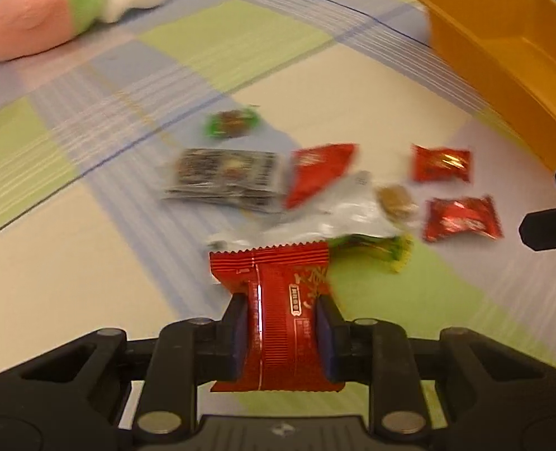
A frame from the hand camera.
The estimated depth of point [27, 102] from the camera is 37.3 cm.
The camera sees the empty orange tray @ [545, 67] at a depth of 38.9 cm.
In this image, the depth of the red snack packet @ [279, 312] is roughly 14.8 cm.
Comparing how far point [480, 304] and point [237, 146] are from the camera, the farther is point [237, 146].
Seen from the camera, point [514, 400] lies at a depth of 6.1 cm.
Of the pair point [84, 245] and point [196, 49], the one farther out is point [196, 49].
